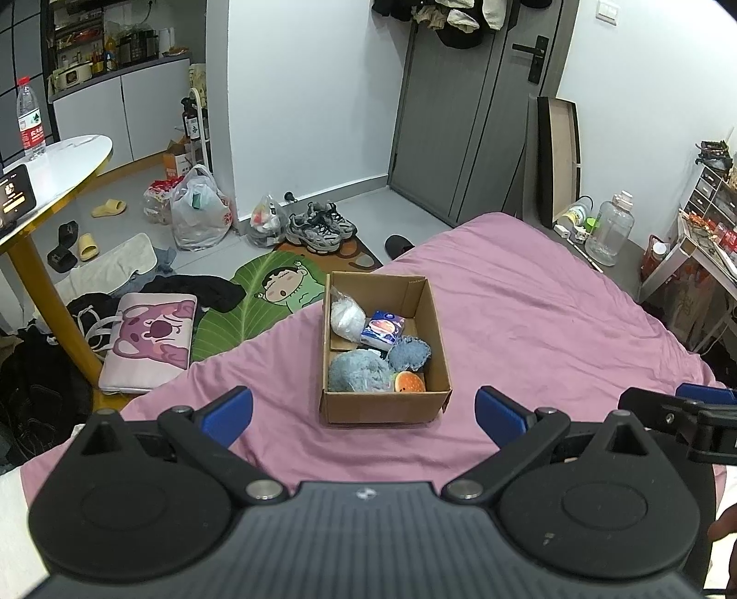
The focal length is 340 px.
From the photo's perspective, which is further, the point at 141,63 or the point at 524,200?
the point at 141,63

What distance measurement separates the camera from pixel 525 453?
70 mm

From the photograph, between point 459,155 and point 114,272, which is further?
point 459,155

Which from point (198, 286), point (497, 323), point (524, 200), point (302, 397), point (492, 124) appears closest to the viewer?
point (302, 397)

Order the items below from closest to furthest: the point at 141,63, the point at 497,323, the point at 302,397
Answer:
1. the point at 302,397
2. the point at 497,323
3. the point at 141,63

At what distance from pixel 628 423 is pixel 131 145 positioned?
2483 millimetres

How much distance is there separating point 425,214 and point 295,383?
4.659ft

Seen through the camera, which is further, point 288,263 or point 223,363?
point 288,263

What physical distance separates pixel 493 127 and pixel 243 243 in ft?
3.809

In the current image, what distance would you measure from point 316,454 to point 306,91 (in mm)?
1311

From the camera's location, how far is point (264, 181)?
1.334 metres

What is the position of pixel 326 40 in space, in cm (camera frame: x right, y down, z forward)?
(-15.2, -105.1, 104.4)

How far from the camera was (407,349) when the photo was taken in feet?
1.546

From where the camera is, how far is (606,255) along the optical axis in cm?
80.4

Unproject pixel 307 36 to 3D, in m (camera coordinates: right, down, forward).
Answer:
(-0.218, -1.028, 0.985)

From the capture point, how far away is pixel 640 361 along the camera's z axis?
52.8cm

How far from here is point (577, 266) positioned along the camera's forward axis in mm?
719

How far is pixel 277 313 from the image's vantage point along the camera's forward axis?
1123 millimetres

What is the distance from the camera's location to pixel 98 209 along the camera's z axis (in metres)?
1.412

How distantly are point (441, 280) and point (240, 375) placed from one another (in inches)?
15.66

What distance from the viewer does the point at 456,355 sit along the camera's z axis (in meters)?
0.526

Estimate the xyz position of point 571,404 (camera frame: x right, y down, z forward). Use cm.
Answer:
(32.8, 15.3, 45.8)

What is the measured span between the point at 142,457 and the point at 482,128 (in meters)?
1.550
